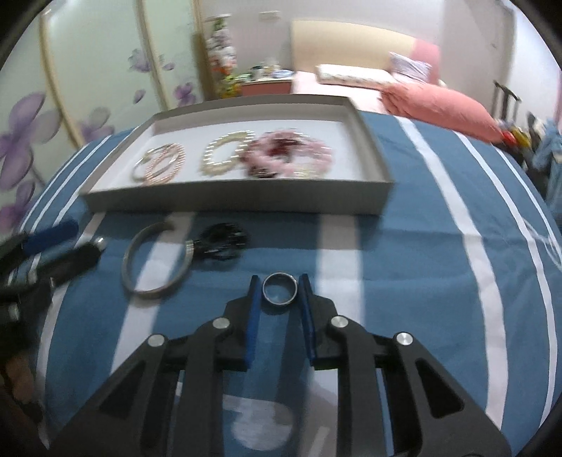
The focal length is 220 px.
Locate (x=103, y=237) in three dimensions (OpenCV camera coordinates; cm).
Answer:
(-18.0, 0.8, 16.5)

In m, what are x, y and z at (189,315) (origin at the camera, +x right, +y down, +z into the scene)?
(-0.056, 0.053, 0.119)

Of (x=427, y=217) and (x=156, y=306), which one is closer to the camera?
(x=156, y=306)

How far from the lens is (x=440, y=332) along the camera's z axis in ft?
0.315

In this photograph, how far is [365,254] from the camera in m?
0.138

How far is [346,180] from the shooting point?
0.133m

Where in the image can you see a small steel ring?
(280,288)

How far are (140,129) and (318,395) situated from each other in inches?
15.29

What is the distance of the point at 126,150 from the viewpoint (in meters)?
0.244

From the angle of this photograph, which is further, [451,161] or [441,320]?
[451,161]

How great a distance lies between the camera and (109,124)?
2.579 ft

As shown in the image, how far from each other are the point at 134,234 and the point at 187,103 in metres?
1.837

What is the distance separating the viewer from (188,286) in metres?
0.131

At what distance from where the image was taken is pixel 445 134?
262 mm

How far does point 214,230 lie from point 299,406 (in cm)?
12.8

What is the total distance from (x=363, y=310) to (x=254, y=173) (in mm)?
144

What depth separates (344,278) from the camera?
12.8 centimetres

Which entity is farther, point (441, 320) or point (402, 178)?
point (402, 178)

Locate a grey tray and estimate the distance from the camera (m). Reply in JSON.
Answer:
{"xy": [239, 202], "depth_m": 0.158}
